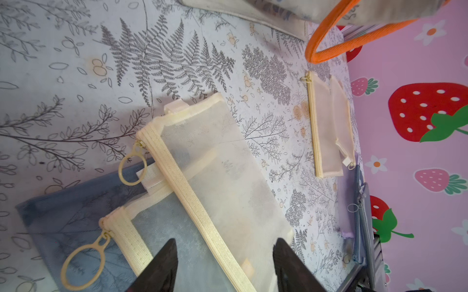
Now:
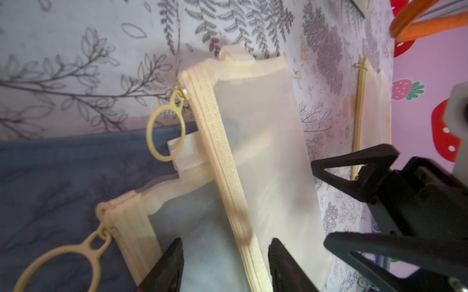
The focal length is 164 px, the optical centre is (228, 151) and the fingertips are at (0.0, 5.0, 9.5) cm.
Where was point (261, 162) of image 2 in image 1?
[211, 172]
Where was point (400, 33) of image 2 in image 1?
[311, 59]
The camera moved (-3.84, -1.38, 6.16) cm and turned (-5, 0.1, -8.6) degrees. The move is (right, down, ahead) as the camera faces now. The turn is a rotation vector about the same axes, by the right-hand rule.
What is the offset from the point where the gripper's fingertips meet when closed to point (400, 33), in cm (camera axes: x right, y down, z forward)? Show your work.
Same point in image 1: (311, 59)
Lens distortion: small
Corrected for the turn = (311, 59) rotated by (5, -0.1, 8.6) degrees = (329, 54)
Parallax in x = 329 - 400 = -71 px
Pixels from centre = 329 - 228 = 101 px
Depth = (focal length × move right - pixels from centre × move ahead) / parallax = (164 × (-3.84) - 101 × 6.16) / (-71) = (-629.76 - 622.16) / (-71) = -1251.92 / (-71) = 17.6 cm
Right of the camera ≈ 18.5 cm
Down from the camera ≈ -11.9 cm
Offset = (right, down, depth) - fingertips = (18.5, -11.9, 17.6) - (0.0, 5.0, 9.5) = (18.5, -16.9, 8.1) cm
Is that point where the fingertips would close? no
